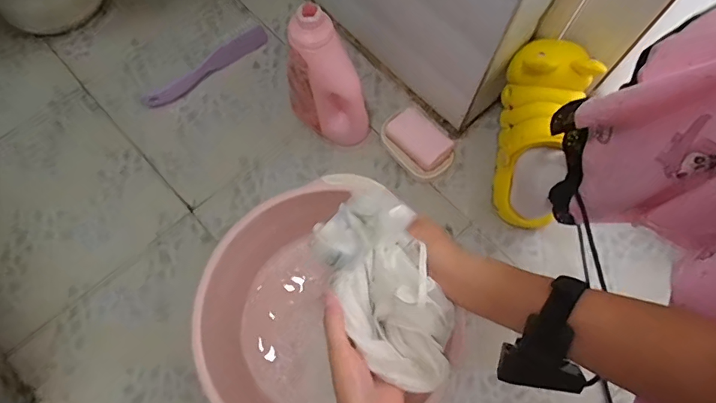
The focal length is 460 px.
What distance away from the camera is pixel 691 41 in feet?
1.255

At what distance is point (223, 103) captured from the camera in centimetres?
76.9

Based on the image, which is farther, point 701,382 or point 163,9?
point 163,9

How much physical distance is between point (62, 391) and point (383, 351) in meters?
0.463

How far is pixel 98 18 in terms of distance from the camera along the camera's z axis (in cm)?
82.2

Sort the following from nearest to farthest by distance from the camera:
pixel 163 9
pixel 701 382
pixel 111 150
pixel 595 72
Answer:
pixel 701 382 < pixel 595 72 < pixel 111 150 < pixel 163 9

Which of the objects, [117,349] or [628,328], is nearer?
[628,328]

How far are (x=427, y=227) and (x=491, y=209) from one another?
0.897 feet

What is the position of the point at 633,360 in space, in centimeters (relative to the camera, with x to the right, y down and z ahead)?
(20.4, 11.7, 33.4)

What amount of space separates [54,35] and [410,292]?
777 millimetres

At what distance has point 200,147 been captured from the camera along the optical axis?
74.5cm

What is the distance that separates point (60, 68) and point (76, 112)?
0.092 metres

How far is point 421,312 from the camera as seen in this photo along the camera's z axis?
41.4 cm

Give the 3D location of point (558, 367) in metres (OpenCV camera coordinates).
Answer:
(0.174, 0.144, 0.393)

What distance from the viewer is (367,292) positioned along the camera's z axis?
0.439m

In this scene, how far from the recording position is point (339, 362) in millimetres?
403

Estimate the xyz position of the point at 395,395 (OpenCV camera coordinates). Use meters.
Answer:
(0.034, 0.172, 0.409)

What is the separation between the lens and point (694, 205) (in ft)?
1.165

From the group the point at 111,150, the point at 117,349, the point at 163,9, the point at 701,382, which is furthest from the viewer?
the point at 163,9

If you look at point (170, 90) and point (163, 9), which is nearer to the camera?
point (170, 90)

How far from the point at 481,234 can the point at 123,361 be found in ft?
1.745

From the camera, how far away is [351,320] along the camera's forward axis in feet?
1.386

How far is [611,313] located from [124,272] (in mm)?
621
